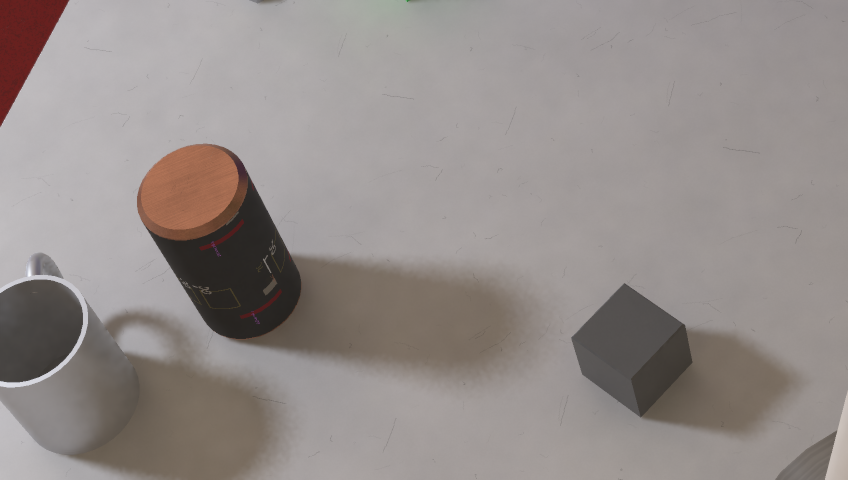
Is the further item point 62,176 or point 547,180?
point 62,176

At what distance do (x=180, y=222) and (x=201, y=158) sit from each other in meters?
0.044

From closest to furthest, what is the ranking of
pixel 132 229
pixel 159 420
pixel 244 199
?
pixel 244 199
pixel 159 420
pixel 132 229

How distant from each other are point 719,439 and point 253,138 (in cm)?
38.0

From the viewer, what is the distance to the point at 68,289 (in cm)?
107.3

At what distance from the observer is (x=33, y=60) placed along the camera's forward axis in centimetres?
256.6

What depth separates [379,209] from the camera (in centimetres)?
115.9

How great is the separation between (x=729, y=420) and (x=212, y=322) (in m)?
0.316

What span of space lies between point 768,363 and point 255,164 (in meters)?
0.364

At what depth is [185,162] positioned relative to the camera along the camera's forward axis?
1.054 meters

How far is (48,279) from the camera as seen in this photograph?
1.075 m

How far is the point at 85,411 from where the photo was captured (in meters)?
1.076

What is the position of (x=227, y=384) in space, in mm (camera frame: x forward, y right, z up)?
(1112, -119, -88)

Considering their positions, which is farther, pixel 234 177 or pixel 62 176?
pixel 62 176

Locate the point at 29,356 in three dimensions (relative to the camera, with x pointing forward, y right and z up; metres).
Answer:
(1.126, -0.242, -0.071)

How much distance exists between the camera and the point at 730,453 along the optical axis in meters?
1.016

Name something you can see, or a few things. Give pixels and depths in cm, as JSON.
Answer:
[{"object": "mug", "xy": [80, 383], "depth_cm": 105.8}]

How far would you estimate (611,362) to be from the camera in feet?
3.319
